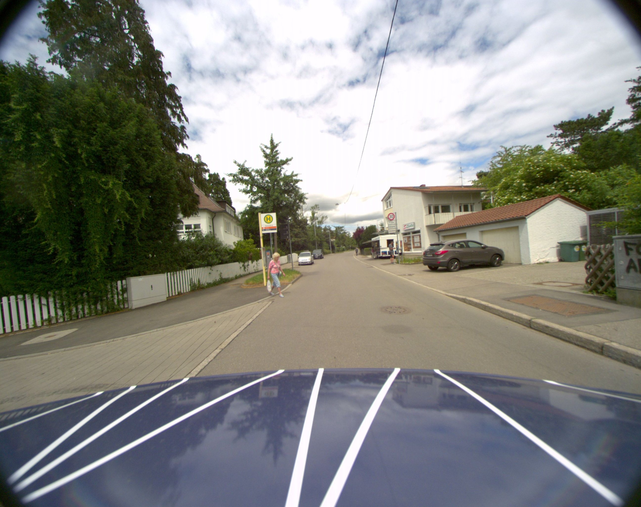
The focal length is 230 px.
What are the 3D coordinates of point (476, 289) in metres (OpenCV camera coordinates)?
(5.39, 1.16, 7.83)

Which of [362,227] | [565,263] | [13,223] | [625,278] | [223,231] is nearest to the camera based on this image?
[625,278]

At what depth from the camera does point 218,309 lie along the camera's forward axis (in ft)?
24.5

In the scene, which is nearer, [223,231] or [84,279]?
[84,279]

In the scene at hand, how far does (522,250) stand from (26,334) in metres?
20.1

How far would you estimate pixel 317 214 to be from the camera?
6371 cm

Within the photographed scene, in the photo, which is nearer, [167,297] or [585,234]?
[167,297]

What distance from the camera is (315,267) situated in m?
22.8

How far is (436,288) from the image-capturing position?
29.2ft

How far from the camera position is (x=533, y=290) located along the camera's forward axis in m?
6.68

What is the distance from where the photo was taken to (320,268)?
22.2 m

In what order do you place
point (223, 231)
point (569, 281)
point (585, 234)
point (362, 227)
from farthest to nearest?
point (362, 227)
point (223, 231)
point (585, 234)
point (569, 281)

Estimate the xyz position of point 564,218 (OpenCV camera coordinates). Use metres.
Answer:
(12.95, -1.98, 11.99)

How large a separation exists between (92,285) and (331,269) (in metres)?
15.3

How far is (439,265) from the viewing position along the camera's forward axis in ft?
39.1

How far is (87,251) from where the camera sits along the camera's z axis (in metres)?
7.08

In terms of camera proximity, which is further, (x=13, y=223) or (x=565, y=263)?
(x=565, y=263)

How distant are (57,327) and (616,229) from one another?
48.6ft

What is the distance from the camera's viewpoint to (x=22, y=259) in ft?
21.1

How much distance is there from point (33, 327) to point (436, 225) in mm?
30459

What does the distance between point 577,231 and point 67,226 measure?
2196 centimetres

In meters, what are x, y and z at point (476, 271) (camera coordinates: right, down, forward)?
(8.36, 0.85, 12.18)

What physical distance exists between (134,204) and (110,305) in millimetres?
3584
